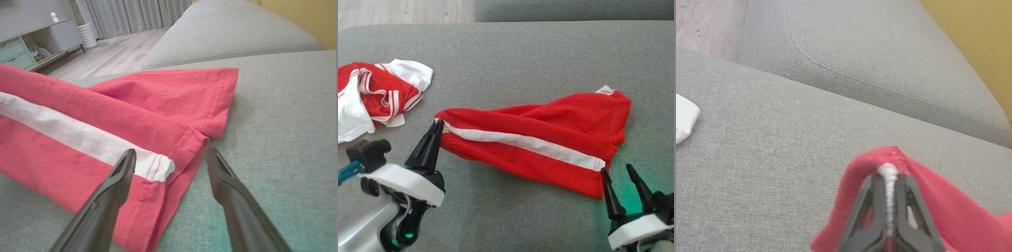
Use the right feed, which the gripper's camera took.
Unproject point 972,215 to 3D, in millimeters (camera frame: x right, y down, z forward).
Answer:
(60, 42, 152)

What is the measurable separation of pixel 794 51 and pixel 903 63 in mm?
212

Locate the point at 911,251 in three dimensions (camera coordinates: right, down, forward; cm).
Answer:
(1.5, 2.8, 7.4)

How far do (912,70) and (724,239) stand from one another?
52.8 centimetres

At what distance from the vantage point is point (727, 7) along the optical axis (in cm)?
136.6

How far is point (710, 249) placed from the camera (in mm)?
204

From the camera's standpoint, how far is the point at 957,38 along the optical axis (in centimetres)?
111.9

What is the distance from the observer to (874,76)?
602 millimetres

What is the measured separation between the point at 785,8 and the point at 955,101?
0.373m

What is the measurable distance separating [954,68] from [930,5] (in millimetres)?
647

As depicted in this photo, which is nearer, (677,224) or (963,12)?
(677,224)

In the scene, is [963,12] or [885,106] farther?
[963,12]

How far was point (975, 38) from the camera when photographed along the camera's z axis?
3.415ft

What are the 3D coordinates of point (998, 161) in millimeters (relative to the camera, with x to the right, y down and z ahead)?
(223, 51, 468)

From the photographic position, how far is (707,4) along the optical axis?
4.308 feet

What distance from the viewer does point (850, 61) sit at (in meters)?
0.594

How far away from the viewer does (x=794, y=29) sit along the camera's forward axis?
2.031ft

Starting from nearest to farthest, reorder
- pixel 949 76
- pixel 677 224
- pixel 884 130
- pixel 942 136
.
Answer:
1. pixel 677 224
2. pixel 884 130
3. pixel 942 136
4. pixel 949 76

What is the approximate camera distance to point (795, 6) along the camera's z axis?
69.4cm

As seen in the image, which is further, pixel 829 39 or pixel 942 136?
pixel 829 39

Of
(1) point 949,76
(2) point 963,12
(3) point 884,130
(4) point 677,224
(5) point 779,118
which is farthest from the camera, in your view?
(2) point 963,12

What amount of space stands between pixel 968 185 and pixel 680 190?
281 mm

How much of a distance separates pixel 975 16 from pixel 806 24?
669 mm
